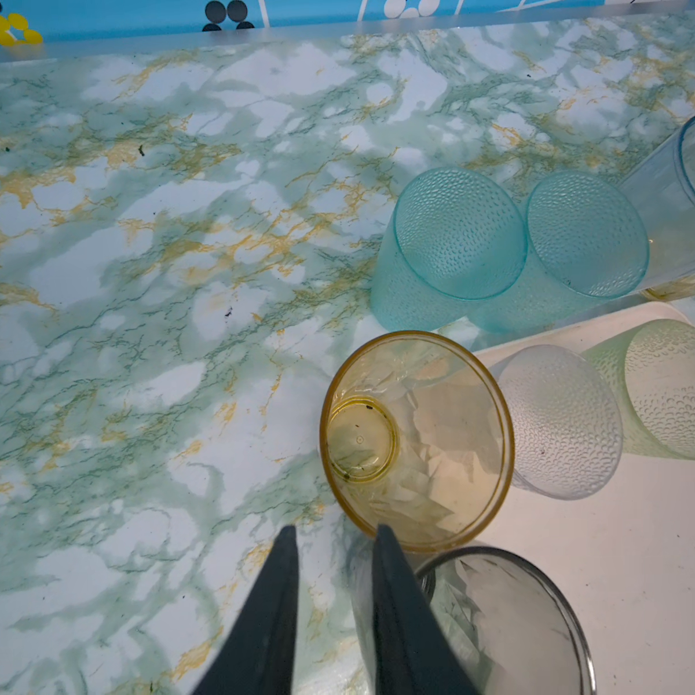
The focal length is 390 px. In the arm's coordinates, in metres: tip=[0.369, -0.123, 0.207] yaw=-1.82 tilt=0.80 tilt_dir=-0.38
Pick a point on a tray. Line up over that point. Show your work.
Tray: at (674, 558)
Spot straight below the gripper: (292, 494)
Error right in the image ≈ 0.289 m
Error up in the image ≈ -0.048 m
Image right, in the arm's axes = (cos(yaw), sin(yaw)) = (cos(-1.82), sin(-1.82)) = (-0.247, -0.969)
Image up, in the arm's axes = (-sin(yaw), cos(yaw)) = (0.969, -0.247)
Move = error right · image right + error up · image up = 0.289 · (-0.247, -0.969) + (-0.048) · (0.969, -0.247) = (-0.118, -0.268) m
Target = tip + move = (0.369, -0.123) + (-0.118, -0.268) = (0.251, -0.391) m
Distance to move = √((-0.118)² + (-0.268)²) = 0.293 m
Already lined up (within 0.02 m)? 0.293 ≥ 0.02, so no
